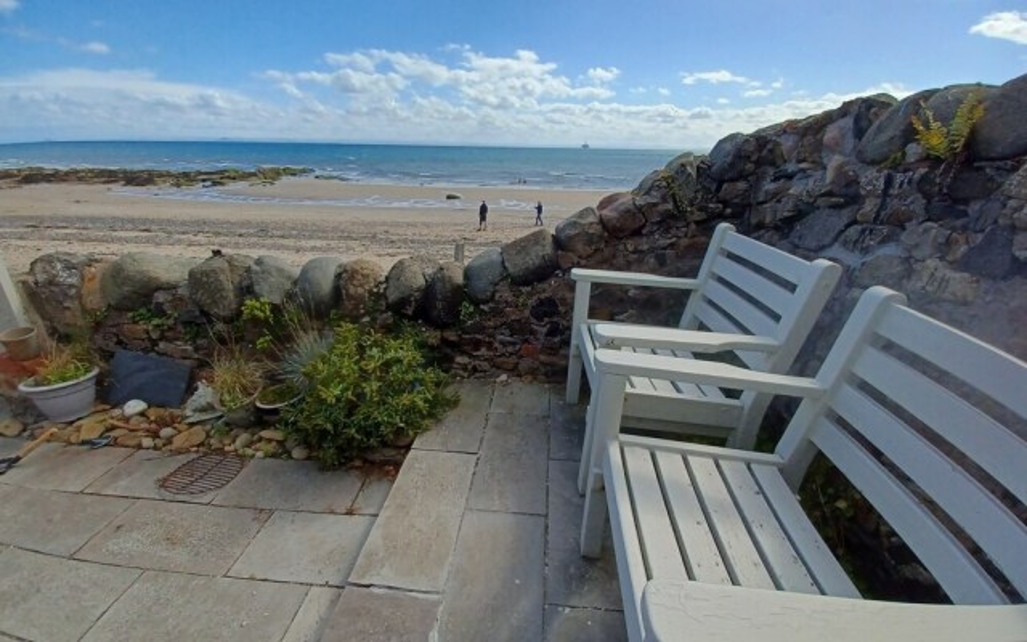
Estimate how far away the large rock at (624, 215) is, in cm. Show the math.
Endpoints: (608, 196), (628, 236)
Physical size ≈ 26.7 cm
Apparent size = √((628 − 608)² + (236 − 196)²) = 45 px
Focal length ≈ 490 px
Distance = focal length × physical size / apparent size = 490 × 26.7 / 45 = 290.7 cm
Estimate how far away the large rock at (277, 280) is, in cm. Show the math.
Endpoints: (275, 256), (275, 304)
Physical size ≈ 29.7 cm
Apparent size = 304 − 256 = 48 px
Distance = focal length × physical size / apparent size = 490 × 29.7 / 48 = 303.2 cm
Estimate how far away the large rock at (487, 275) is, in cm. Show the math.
Endpoints: (485, 250), (485, 302)
Physical size ≈ 32.8 cm
Apparent size = 302 − 250 = 52 px
Distance = focal length × physical size / apparent size = 490 × 32.8 / 52 = 309.1 cm
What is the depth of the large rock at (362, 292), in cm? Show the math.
Endpoints: (358, 258), (358, 318)
Physical size ≈ 36.7 cm
Apparent size = 318 − 258 = 60 px
Distance = focal length × physical size / apparent size = 490 × 36.7 / 60 = 299.7 cm
